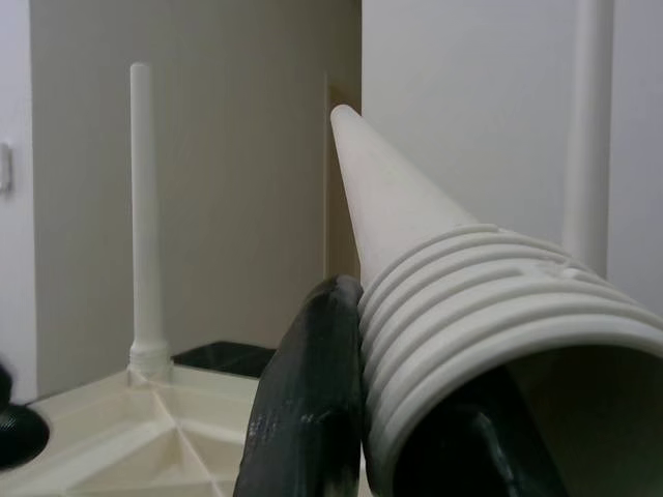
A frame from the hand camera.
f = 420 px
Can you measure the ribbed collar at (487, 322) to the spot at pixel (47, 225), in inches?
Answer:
40.7
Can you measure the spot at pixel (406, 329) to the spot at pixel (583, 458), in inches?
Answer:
1.6
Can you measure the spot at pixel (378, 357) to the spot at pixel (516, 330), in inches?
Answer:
0.8
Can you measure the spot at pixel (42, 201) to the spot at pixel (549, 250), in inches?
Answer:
40.6
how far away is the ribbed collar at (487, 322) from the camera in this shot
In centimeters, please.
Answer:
5.5
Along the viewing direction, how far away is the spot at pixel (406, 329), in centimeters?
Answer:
6.2
